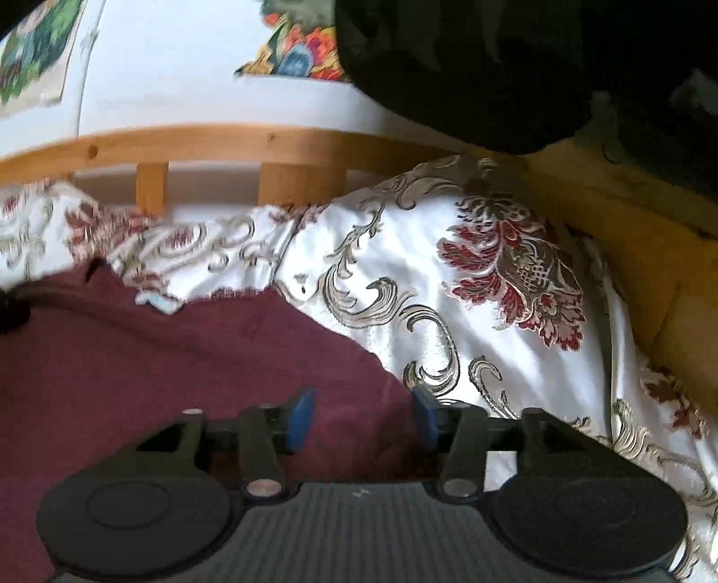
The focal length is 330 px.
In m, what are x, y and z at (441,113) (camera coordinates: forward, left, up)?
(0.237, -0.065, 0.167)

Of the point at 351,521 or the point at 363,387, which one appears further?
the point at 363,387

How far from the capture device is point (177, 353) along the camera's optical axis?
217mm

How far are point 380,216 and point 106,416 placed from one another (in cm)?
31.3

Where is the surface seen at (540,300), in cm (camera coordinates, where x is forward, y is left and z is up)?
(26.0, -15.2, 1.1)

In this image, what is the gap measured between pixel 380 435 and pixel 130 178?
50.2 centimetres

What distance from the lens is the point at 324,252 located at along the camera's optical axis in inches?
12.91

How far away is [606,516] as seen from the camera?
39 millimetres

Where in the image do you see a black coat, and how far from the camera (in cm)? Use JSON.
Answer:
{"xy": [471, 72], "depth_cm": 19.2}

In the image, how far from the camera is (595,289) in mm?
272

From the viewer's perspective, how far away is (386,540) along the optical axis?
44 millimetres

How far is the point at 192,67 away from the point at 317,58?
8.05 inches

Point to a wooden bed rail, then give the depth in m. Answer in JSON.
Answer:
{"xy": [234, 141], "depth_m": 0.393}

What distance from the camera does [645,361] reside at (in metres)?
0.23

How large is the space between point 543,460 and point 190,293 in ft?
0.96

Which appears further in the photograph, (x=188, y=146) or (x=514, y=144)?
(x=188, y=146)

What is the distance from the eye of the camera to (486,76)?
191 mm

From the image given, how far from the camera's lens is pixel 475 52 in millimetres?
178

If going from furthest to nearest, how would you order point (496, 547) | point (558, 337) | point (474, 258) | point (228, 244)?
point (228, 244), point (474, 258), point (558, 337), point (496, 547)
